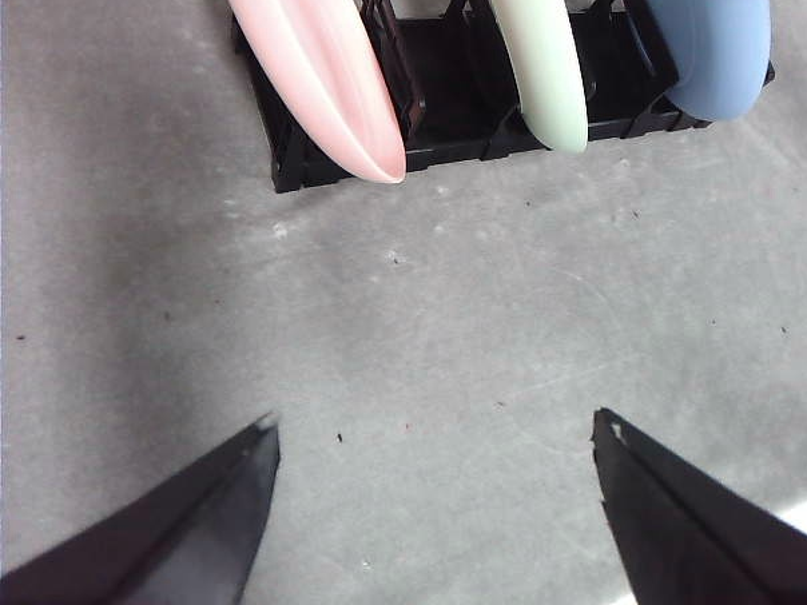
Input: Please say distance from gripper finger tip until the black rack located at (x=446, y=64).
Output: 39.7 cm
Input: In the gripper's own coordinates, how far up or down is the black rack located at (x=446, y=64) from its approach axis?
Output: Up by 6.7 cm
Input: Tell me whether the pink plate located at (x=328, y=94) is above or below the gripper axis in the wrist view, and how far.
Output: Up by 5.6 cm
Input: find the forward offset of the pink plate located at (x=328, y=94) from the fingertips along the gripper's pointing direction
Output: 18.9 cm
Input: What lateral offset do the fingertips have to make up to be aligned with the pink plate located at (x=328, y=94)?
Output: Left by 5.2 cm
